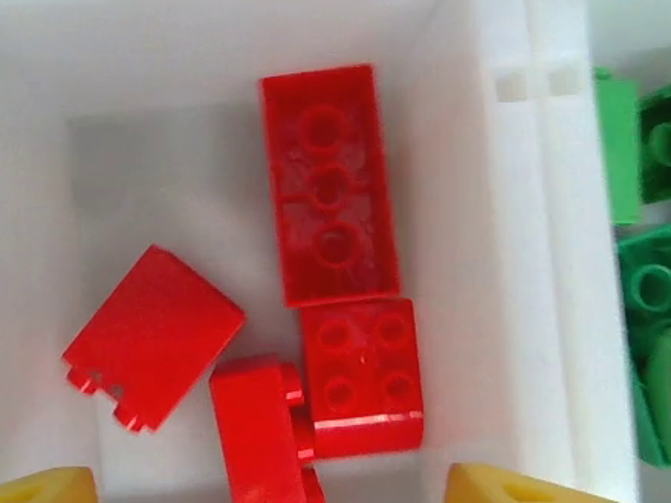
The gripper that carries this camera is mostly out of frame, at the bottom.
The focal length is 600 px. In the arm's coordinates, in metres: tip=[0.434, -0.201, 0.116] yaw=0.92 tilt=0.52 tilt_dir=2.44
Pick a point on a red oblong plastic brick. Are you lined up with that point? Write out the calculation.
Red oblong plastic brick: at (329, 175)
Going straight down, the gripper lands at: (260, 427)
Offset right in the picture ≈ 0.018 m
Offset up in the picture ≈ 0.067 m
Picture right, in the arm's axes = (cos(yaw), sin(yaw)) = (cos(0.92), sin(0.92)) = (0.606, 0.796)
Picture up, in the arm's axes = (-sin(yaw), cos(yaw)) = (-0.796, 0.606)
Move = offset right × picture right + offset up × picture up = 0.018 × (0.606, 0.796) + 0.067 × (-0.796, 0.606) = (-0.042, 0.055) m
Target = tip + move = (0.434, -0.201) + (-0.042, 0.055) = (0.392, -0.146) m
Distance to move = √((-0.042)² + 0.055²) = 0.069 m
Lined up (within 0.02 m)? 0.069 ≥ 0.02, so no
